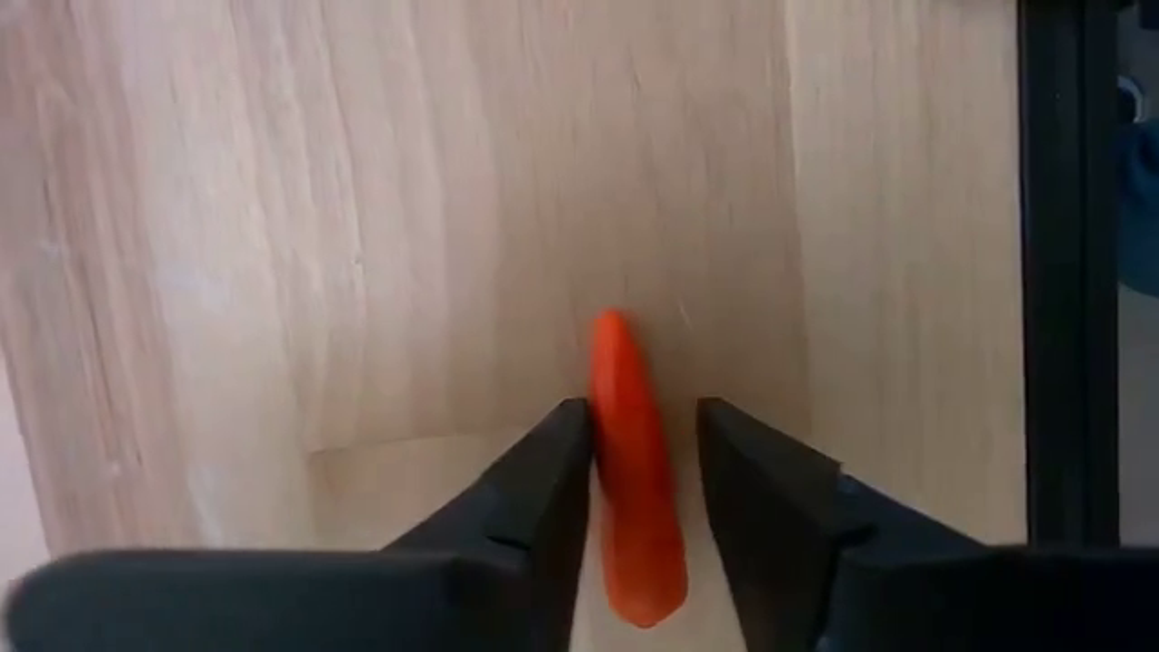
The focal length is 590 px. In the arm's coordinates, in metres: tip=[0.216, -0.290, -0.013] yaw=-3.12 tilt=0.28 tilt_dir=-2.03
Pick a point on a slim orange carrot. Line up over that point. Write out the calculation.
Slim orange carrot: at (632, 480)
Where the gripper would land: (638, 434)
Gap right in the image ≈ -0.005 m
Gap up in the image ≈ -0.004 m
Image right, in the arm's axes = (cos(yaw), sin(yaw)) = (cos(-3.12), sin(-3.12)) = (-1.000, -0.022)
Image up, in the arm's axes = (-sin(yaw), cos(yaw)) = (0.022, -1.000)
Move = gap right × image right + gap up × image up = -0.005 × (-1.000, -0.022) + (-0.004) × (0.022, -1.000) = (0.005, 0.004) m
Goal = tip + move = (0.216, -0.290) + (0.005, 0.004) = (0.221, -0.286) m
Length of the move = √(0.005² + 0.004²) = 0.006 m
Lined up before moving (within 0.02 m)? 0.006 < 0.02, so yes
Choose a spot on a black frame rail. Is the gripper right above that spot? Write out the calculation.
Black frame rail: at (1069, 272)
Where the gripper would land: (638, 434)
Gap right in the image ≈ 0.078 m
Gap up in the image ≈ 0.029 m
Image right, in the arm's axes = (cos(yaw), sin(yaw)) = (cos(-3.12), sin(-3.12)) = (-1.000, -0.022)
Image up, in the arm's axes = (-sin(yaw), cos(yaw)) = (0.022, -1.000)
Move = gap right × image right + gap up × image up = 0.078 × (-1.000, -0.022) + 0.029 × (0.022, -1.000) = (-0.077, -0.031) m
Goal = tip + move = (0.216, -0.290) + (-0.077, -0.031) = (0.139, -0.321) m
Length of the move = √((-0.077)² + (-0.031)²) = 0.083 m
Lined up (within 0.02 m)? 0.083 ≥ 0.02, so no
